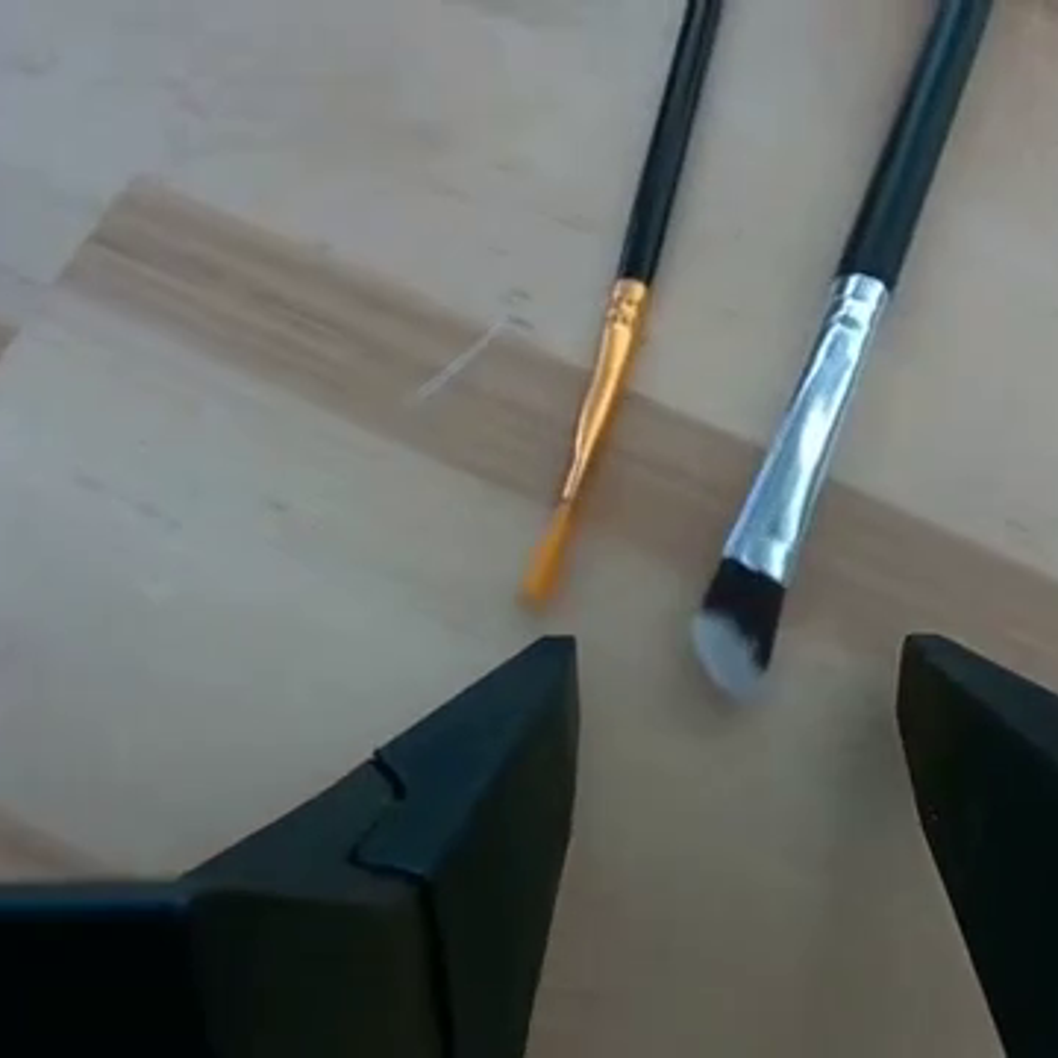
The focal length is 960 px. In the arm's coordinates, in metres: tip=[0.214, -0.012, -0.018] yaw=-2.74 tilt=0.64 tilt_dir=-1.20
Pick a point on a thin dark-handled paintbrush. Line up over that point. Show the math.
Thin dark-handled paintbrush: at (739, 621)
Where the gripper would land: (761, 687)
Gap right in the picture ≈ -0.004 m
Gap up in the picture ≈ 0.007 m
Picture right, in the arm's axes = (cos(yaw), sin(yaw)) = (cos(-2.74), sin(-2.74)) = (-0.920, -0.391)
Picture up, in the arm's axes = (-sin(yaw), cos(yaw)) = (0.391, -0.920)
Move = gap right · picture right + gap up · picture up = -0.004 · (-0.920, -0.391) + 0.007 · (0.391, -0.920) = (0.006, -0.005) m
New position = tip + move = (0.214, -0.012) + (0.006, -0.005) = (0.220, -0.017) m
Length of the move = √(0.006² + (-0.005)²) = 0.008 m
Lined up before moving (within 0.02 m)? 0.008 < 0.02, so yes
